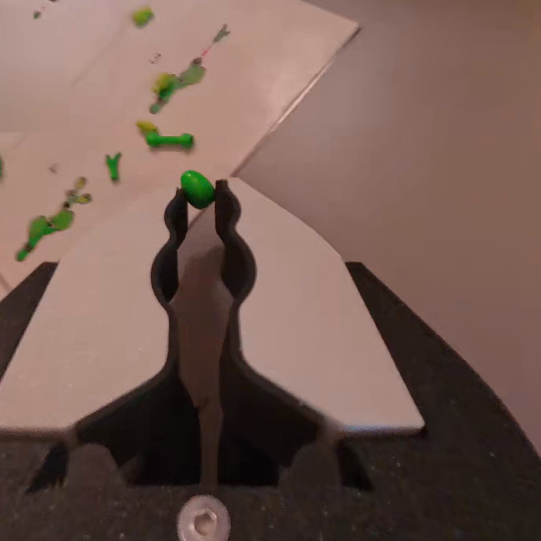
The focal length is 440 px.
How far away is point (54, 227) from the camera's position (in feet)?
0.545

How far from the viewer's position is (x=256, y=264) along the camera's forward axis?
3.72 inches

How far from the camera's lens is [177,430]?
0.459ft

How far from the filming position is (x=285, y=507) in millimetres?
55

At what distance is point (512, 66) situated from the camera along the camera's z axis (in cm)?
15.5

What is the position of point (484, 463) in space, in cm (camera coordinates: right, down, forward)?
(2.8, 2.5, 6.7)

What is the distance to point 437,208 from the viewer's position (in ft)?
0.481

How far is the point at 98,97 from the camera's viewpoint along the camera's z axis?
0.181 meters

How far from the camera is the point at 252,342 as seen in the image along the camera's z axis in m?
0.078

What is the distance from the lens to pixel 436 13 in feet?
0.540

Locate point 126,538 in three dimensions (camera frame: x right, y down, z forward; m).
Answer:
(-0.017, 0.029, 0.050)

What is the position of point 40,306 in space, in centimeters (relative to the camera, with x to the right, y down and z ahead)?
(-4.4, 0.7, 7.8)
